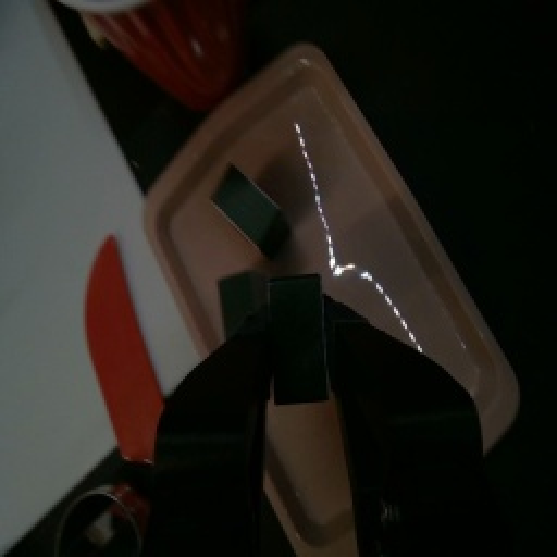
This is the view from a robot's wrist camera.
From the camera, how far is the metal cutter at (98, 523)?
Estimated at 17.9 centimeters.
The surface at (399, 196) or the surface at (83, 273), farther from camera?
The surface at (83, 273) is farther.
Is the pink plate at (401, 240) nearer the camera than the surface at (42, 42) is? True or false?
True.
Say the depth of the surface at (220, 114).
22.2 centimeters from the camera.
How far is the pink plate at (401, 240) from the surface at (42, 42)?
My estimate is 28.1 centimeters.
Give the depth of the surface at (107, 33) relative to the camera.
Depth: 15.6 centimeters.
What's the distance to the surface at (325, 194) from the camera position?
Estimated at 21.5 centimeters.
